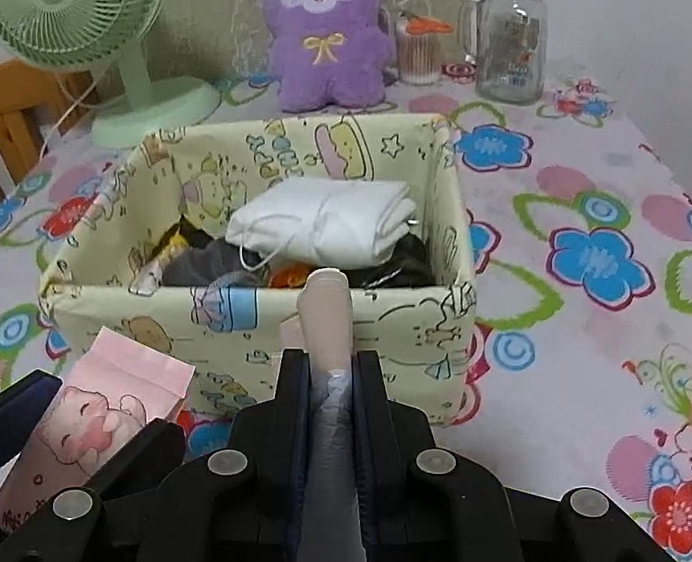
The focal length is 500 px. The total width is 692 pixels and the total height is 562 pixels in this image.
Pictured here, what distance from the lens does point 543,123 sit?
1.521 ft

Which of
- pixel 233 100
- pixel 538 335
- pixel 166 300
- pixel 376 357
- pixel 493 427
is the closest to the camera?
pixel 376 357

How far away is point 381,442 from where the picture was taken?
8.6cm

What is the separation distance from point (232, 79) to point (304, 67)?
18.8 cm

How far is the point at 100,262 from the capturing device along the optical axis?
24.1 centimetres

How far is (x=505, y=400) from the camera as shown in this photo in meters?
0.250

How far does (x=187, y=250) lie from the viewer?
0.857 feet

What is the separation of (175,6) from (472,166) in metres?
0.462

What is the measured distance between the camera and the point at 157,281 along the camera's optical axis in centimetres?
25.7

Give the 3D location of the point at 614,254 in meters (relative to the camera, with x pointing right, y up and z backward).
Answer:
(0.192, 0.015, -0.317)

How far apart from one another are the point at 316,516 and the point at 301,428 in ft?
0.092

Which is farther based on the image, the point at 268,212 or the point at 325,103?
the point at 325,103

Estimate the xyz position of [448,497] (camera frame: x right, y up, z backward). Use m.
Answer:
(0.016, -0.035, -0.072)

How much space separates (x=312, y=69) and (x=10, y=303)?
1.234 feet

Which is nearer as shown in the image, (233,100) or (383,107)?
(383,107)

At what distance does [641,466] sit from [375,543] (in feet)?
0.684

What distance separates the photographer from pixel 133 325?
19.7 cm

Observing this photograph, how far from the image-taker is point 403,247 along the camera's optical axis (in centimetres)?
26.0

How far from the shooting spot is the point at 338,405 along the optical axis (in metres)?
0.112

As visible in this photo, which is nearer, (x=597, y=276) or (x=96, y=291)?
(x=96, y=291)

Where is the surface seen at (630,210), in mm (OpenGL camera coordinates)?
(232, 53, -352)

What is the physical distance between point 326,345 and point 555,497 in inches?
6.42

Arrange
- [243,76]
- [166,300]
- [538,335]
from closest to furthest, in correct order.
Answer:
[166,300] < [538,335] < [243,76]
